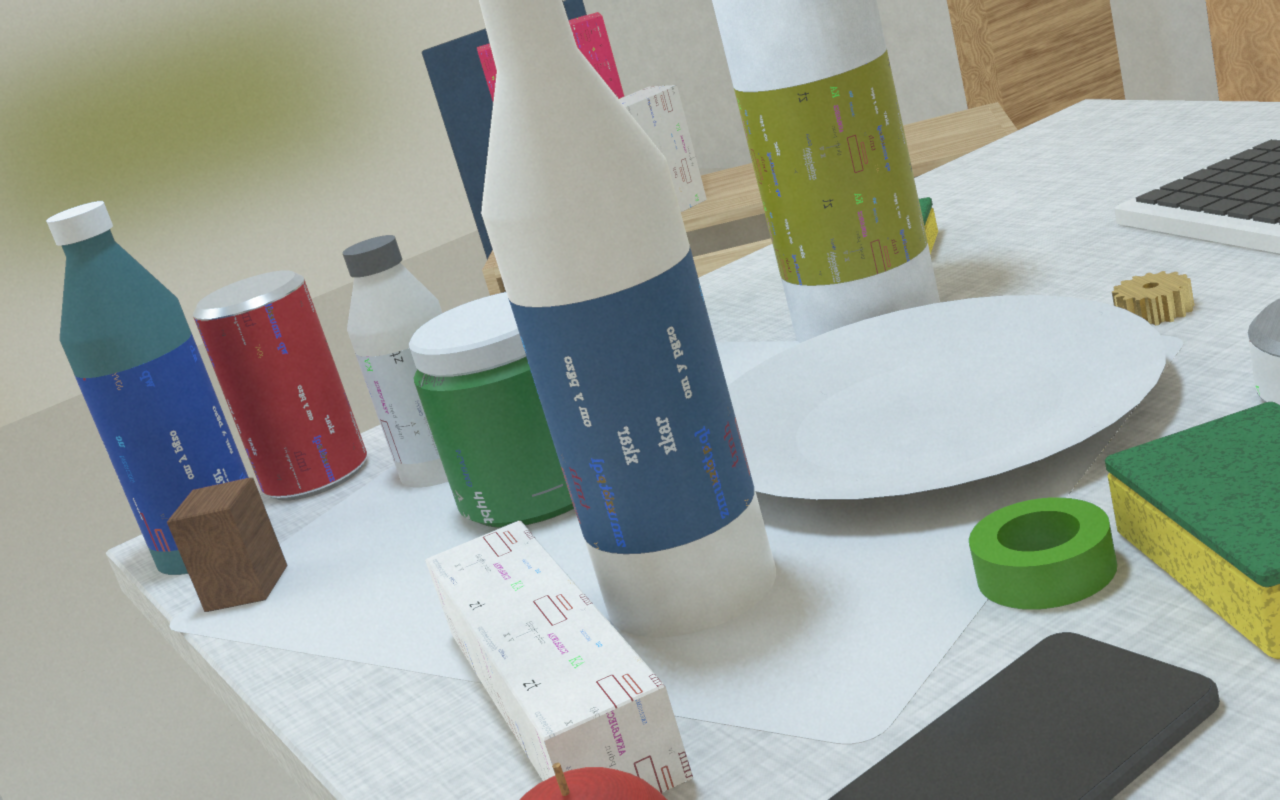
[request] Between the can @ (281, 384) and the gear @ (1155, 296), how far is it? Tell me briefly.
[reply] About 0.478 m, straight-line.
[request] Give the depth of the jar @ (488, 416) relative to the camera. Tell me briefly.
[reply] Close to 0.765 m.
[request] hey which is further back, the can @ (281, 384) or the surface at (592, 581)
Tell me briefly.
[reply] The can @ (281, 384) is the more distant one.
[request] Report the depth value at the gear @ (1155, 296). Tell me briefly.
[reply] Its depth is about 0.810 m.
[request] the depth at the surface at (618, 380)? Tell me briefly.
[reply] About 0.607 m.
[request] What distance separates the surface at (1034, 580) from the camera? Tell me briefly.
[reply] The depth is 0.590 m.
